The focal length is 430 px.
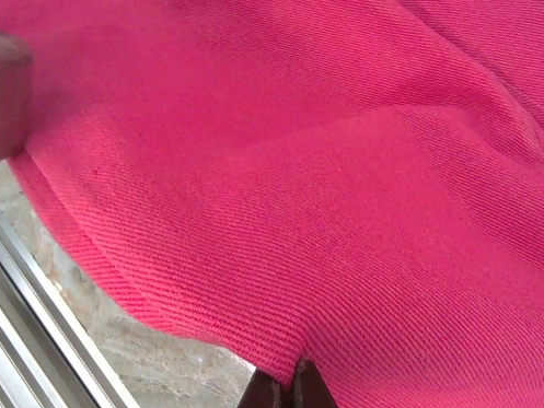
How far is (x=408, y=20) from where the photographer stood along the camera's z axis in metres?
0.213

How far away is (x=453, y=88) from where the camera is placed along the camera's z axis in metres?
0.206

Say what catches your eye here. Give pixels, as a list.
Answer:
- magenta cloth (360,183)

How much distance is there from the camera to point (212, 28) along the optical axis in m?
0.227

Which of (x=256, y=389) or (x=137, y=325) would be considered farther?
(x=137, y=325)

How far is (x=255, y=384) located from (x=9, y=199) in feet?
0.982

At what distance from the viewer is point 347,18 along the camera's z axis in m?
0.218

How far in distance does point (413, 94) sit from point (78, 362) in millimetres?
271

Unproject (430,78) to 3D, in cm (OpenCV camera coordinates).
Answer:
(7.6, -6.0, 20.9)

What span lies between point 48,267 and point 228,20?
205 mm

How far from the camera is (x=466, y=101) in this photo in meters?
0.206

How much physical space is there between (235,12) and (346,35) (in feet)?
0.195

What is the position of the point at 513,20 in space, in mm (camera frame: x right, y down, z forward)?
(119, -91, 214)

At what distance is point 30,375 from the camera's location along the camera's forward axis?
0.993 ft

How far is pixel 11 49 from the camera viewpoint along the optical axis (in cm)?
13.4

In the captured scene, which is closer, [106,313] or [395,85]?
[395,85]

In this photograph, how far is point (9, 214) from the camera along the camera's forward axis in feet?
1.015
